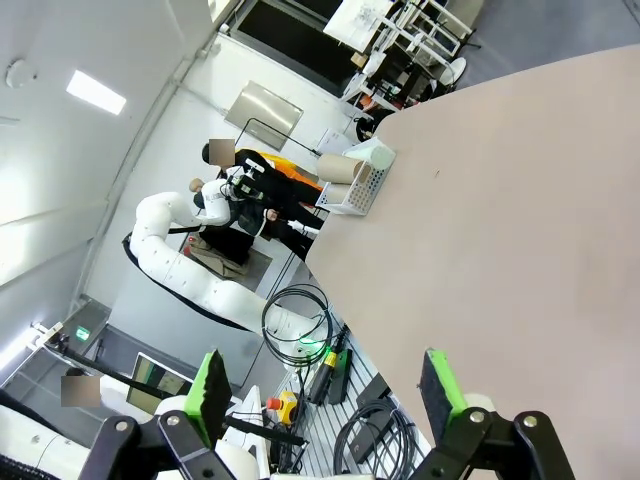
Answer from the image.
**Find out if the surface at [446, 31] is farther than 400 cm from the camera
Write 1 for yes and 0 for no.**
0

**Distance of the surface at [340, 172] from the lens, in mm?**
approximately 1006 mm

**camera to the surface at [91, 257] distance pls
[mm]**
approximately 3914 mm

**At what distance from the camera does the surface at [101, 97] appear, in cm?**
approximately 246 cm

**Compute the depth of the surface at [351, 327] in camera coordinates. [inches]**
approximately 28 in

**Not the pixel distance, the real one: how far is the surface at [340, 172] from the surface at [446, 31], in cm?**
approximately 279 cm

